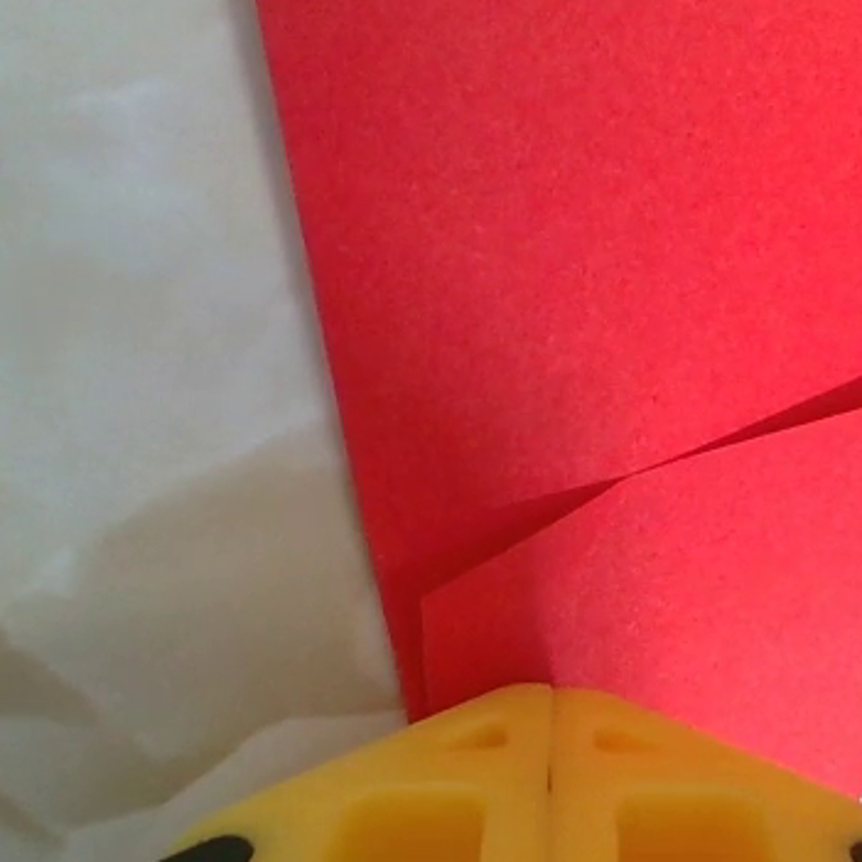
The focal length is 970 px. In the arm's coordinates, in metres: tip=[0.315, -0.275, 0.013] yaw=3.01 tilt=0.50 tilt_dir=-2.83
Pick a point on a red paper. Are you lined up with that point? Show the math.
Red paper: pixel (698, 104)
Spot straight below the gripper: (547, 730)
Error right in the picture ≈ 0.013 m
Error up in the picture ≈ 0.058 m
Picture right, in the arm's axes = (cos(yaw), sin(yaw)) = (cos(3.01), sin(3.01)) = (-0.991, 0.131)
Picture up, in the arm's axes = (-sin(yaw), cos(yaw)) = (-0.131, -0.991)
Move = error right * picture right + error up * picture up = 0.013 * (-0.991, 0.131) + 0.058 * (-0.131, -0.991) = (-0.020, -0.056) m
Target = tip + move = (0.315, -0.275) + (-0.020, -0.056) = (0.295, -0.331) m
Length of the move = sqrt((-0.020)^2 + (-0.056)^2) = 0.059 m
Lined up (within 0.02 m)? 0.059 >= 0.02, so no
